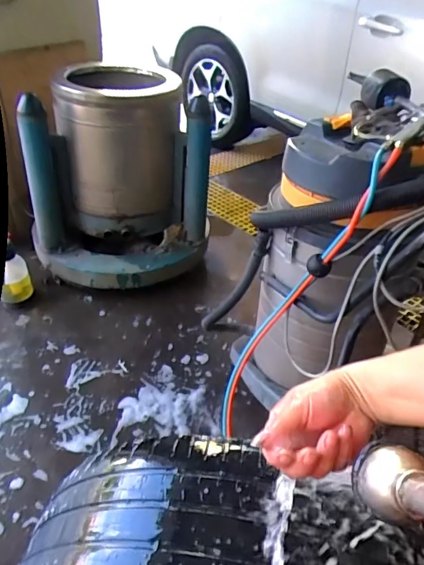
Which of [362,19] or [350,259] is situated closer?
[350,259]

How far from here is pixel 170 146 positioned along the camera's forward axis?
177.2 centimetres

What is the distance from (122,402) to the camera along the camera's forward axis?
1553 mm

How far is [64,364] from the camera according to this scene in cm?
168.0

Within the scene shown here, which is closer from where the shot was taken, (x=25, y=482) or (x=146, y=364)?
(x=25, y=482)

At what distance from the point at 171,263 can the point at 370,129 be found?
1.067 meters

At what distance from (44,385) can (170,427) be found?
0.486 m

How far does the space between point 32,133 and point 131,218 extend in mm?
492

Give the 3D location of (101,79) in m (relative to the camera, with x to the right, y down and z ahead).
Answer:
(-0.448, -0.824, 1.835)

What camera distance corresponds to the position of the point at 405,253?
0.894m

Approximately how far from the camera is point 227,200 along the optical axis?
2.686m

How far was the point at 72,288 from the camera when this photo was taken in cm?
207.5

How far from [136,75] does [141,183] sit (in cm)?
48.0

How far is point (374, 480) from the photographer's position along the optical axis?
1.226ft

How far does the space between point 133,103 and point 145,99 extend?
0.047 metres

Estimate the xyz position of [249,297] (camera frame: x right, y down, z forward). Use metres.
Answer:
(0.159, 0.064, 1.903)

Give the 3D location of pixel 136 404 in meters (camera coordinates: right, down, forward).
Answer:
(-0.261, 0.420, 1.555)

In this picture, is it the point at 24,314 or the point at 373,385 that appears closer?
the point at 373,385

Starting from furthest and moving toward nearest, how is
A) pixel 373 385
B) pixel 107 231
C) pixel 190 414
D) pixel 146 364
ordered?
1. pixel 107 231
2. pixel 146 364
3. pixel 190 414
4. pixel 373 385

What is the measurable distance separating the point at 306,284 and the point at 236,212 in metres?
1.456

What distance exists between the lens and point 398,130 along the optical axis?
3.391ft

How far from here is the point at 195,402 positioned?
1579 mm

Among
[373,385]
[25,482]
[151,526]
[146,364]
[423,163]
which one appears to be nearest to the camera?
[373,385]
